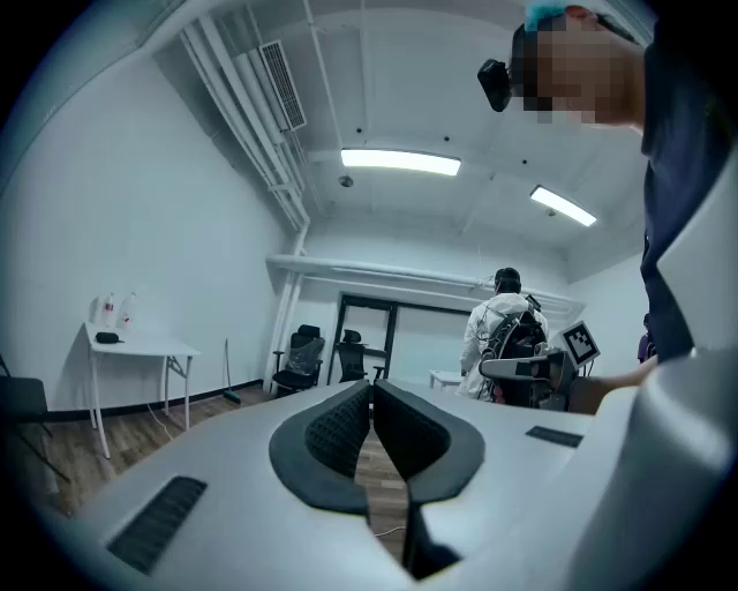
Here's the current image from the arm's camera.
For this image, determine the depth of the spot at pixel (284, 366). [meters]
2.46 metres
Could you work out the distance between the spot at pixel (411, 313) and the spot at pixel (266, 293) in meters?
2.54 metres
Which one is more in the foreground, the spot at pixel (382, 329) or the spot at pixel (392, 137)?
the spot at pixel (392, 137)
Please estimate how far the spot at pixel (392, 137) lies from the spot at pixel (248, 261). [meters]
2.51 metres
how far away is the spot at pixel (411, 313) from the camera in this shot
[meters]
3.10 metres
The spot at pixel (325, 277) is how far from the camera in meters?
3.01 metres
